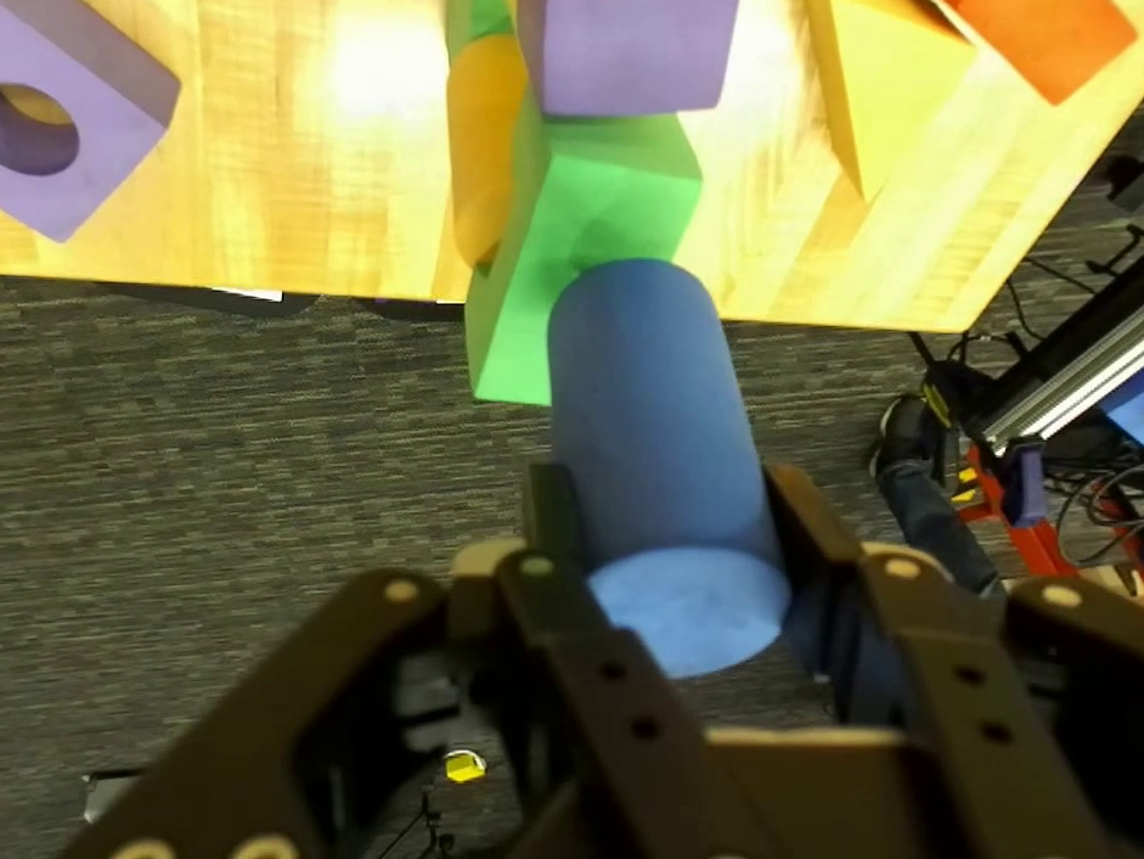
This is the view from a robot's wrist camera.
**Question:** Which vertical direction in the frame gets the green arch block at (608, 175) over to the blue cylinder?
**Answer:** down

**Question:** Does the blue cylinder have a width larger than 70 millimetres? (yes/no)
**Answer:** no

